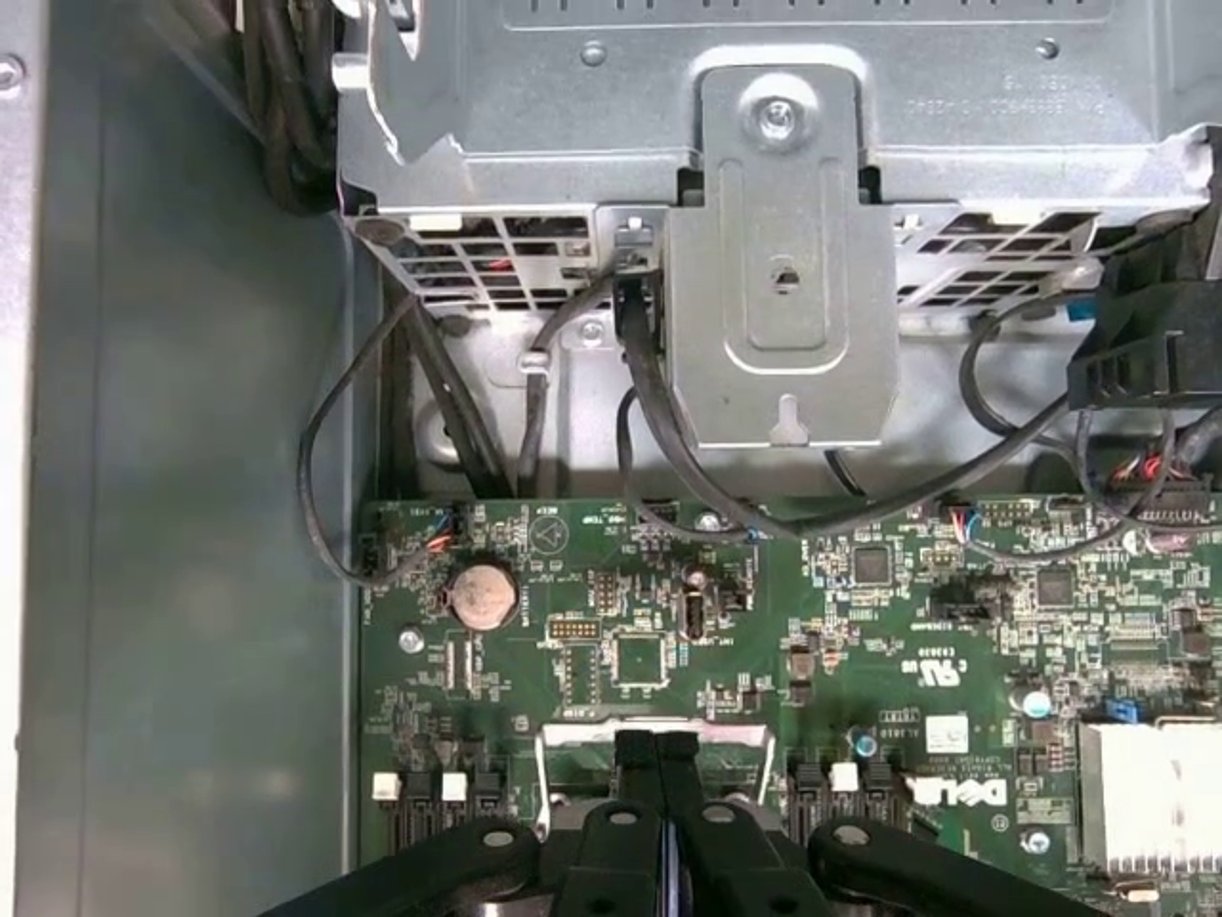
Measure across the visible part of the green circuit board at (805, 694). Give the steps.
Real size ≈ 25.2 cm
Opposite edges: (359, 663), (1159, 720)
Size in pixels = √((1159 - 359)² + (720 - 663)²) = 802 px
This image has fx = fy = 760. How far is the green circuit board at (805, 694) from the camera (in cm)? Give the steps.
Depth = focal length · real size / size in pixels = 760 · 25.2 / 802 = 23.9 cm
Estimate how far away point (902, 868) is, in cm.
10.0
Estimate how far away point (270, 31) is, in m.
0.141
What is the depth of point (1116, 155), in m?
0.166
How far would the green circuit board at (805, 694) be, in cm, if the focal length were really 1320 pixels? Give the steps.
Depth = focal length · real size / size in pixels = 1320 · 25.2 / 802 = 41.5 cm
